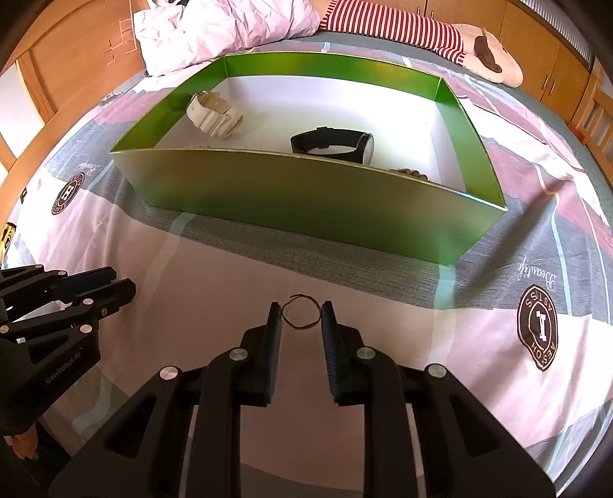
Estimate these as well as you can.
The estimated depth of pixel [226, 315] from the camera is 0.142 m.
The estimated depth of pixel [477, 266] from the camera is 0.152 m.
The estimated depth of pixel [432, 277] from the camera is 0.150 m.
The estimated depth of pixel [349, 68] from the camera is 0.208 m.
